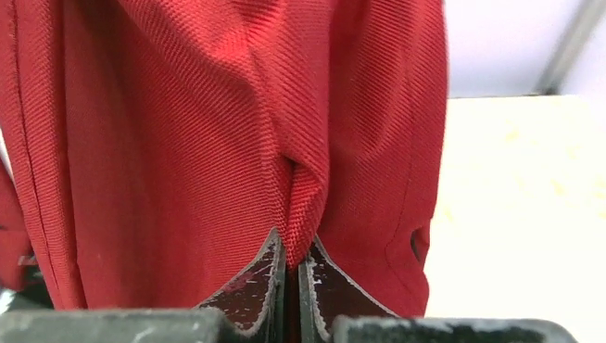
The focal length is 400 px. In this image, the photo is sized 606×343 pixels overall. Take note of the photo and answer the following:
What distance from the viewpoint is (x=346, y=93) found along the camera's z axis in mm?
151

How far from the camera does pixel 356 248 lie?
16.3 centimetres

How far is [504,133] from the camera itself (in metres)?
0.658

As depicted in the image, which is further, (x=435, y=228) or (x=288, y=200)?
(x=435, y=228)

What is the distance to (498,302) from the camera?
46.9 centimetres

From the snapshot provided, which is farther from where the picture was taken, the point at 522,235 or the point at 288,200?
the point at 522,235

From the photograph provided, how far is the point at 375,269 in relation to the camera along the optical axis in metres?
0.175

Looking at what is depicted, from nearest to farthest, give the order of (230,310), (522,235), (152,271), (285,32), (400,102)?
(230,310) → (285,32) → (400,102) → (152,271) → (522,235)

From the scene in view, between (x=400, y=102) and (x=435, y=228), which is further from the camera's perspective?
(x=435, y=228)

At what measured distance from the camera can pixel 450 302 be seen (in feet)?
1.539

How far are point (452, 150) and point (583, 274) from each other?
0.243 metres

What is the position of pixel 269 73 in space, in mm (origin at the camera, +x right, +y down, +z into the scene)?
(-10, -28, 114)

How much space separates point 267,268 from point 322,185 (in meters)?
0.031

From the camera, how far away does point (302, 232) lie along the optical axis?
0.396 feet

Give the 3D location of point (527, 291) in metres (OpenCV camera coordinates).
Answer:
(0.274, 0.146, 0.479)

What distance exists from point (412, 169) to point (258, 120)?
7.3 centimetres

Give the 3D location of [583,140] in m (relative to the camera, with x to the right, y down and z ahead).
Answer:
(0.460, -0.051, 0.649)

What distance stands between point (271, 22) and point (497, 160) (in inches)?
23.30

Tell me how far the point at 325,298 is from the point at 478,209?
534mm

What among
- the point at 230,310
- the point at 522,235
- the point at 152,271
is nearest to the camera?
the point at 230,310

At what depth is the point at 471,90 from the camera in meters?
0.778

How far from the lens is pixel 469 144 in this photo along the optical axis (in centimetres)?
64.1

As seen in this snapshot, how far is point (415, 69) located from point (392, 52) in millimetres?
10
